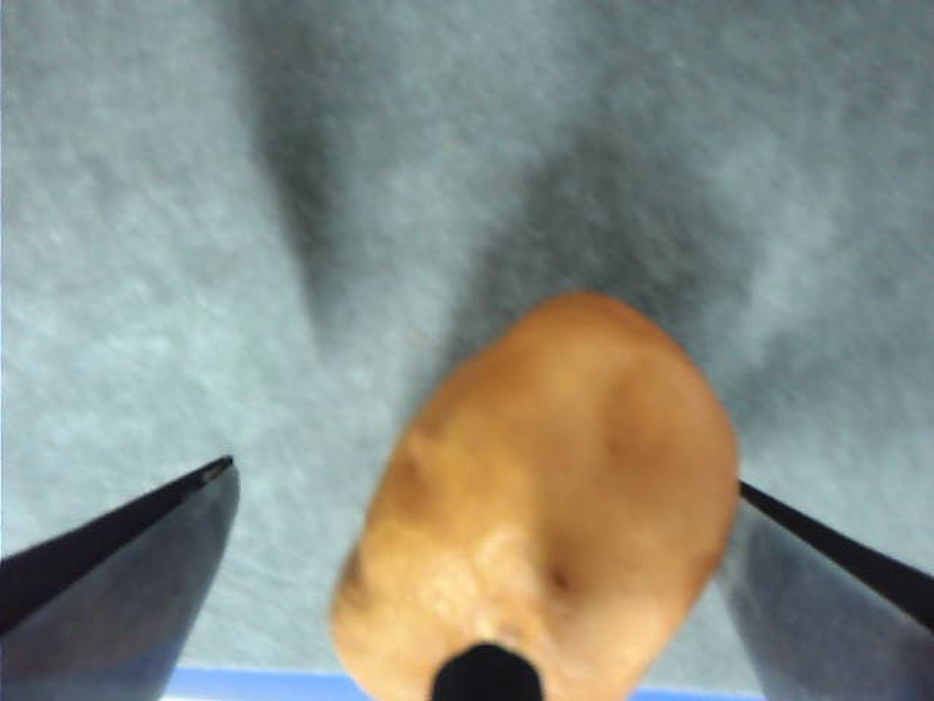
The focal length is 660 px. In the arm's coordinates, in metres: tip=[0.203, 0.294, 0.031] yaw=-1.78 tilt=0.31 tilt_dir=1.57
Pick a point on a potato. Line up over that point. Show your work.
Potato: at (547, 504)
Where the gripper would land: (478, 475)
Error right in the picture ≈ 0.019 m
Error up in the picture ≈ 0.020 m (as if seen from straight overhead; perspective puts the point's pixel below the landing spot)
Picture right, in the arm's axes = (cos(yaw), sin(yaw)) = (cos(-1.78), sin(-1.78)) = (-0.208, -0.978)
Picture up, in the arm's axes = (-sin(yaw), cos(yaw)) = (0.978, -0.208)
Move = error right * picture right + error up * picture up = 0.019 * (-0.208, -0.978) + 0.020 * (0.978, -0.208) = (0.016, -0.023) m
Goal = tip + move = (0.203, 0.294) + (0.016, -0.023) = (0.219, 0.271) m
Distance to move = sqrt(0.016^2 + (-0.023)^2) = 0.028 m
Lined up before the move (within 0.02 m)? 0.028 >= 0.02, so no
